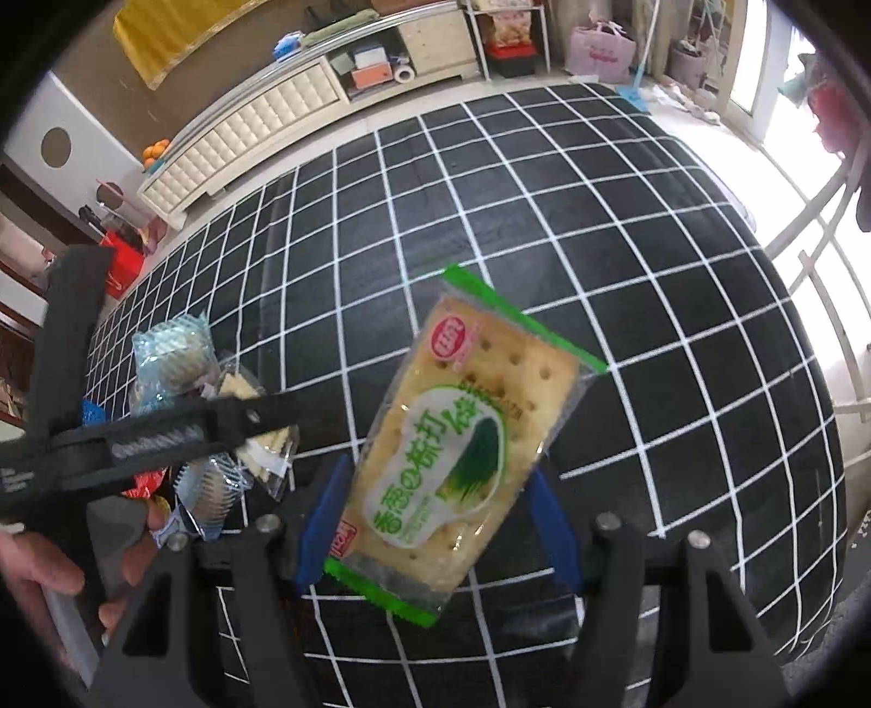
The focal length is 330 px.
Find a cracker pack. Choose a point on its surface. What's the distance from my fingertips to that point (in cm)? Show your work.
Where the fingertips would meet: pixel (439, 462), depth ≈ 12.9 cm
Cracker pack: pixel (485, 386), depth ≈ 10.9 cm
Ahead = object depth - fingertip depth = 10.9 - 12.9 = -2.0 cm
Right of the fingertips ≈ 1.5 cm
Down from the fingertips ≈ -3.1 cm
Distance = √(ahead² + right² + down²) = √((-2.0)² + 1.5² + (-3.1)²) = 4.0 cm
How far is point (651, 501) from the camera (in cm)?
15.3
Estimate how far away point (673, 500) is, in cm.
14.9
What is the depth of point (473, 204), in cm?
25.0
